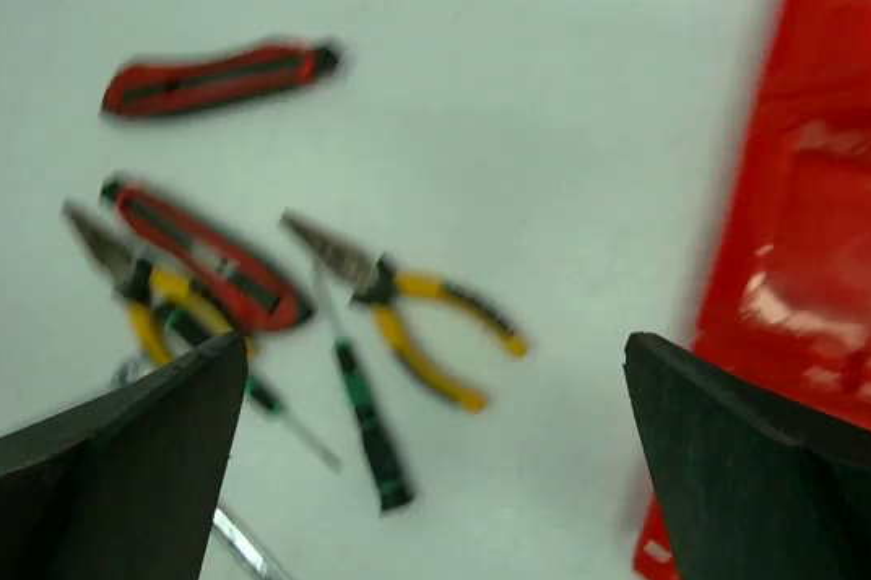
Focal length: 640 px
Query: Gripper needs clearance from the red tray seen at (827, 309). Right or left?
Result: Left.
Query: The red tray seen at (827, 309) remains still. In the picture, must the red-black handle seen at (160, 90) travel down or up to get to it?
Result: Down.
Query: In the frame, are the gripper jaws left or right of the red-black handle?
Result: Right.
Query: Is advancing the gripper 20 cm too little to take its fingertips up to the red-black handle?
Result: Yes.
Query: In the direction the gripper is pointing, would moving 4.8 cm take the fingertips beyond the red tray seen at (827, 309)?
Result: No.
